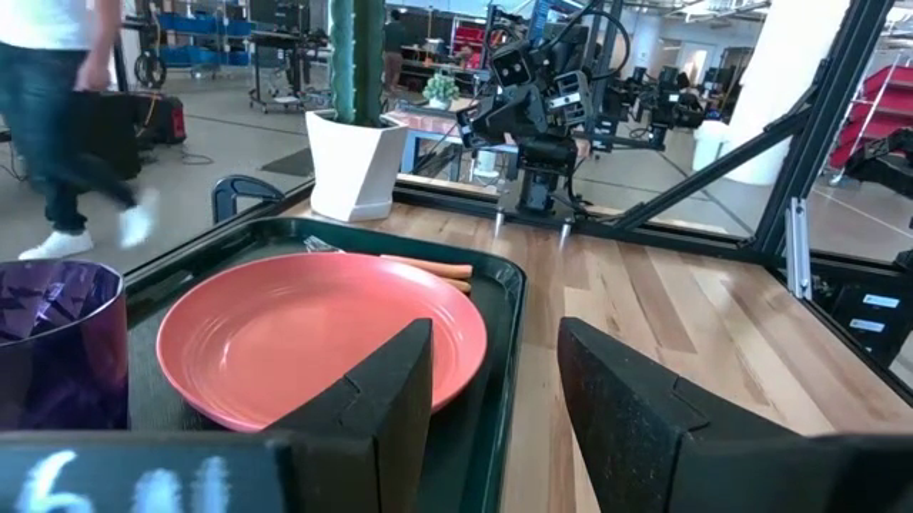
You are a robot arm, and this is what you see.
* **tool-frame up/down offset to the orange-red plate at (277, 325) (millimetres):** down by 138
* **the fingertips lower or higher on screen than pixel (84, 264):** lower
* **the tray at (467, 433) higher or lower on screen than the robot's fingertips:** lower
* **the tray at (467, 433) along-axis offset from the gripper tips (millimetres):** 170
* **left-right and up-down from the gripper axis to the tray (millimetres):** left by 5 and down by 173
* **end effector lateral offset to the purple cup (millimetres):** left by 232
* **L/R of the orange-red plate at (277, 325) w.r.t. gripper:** left
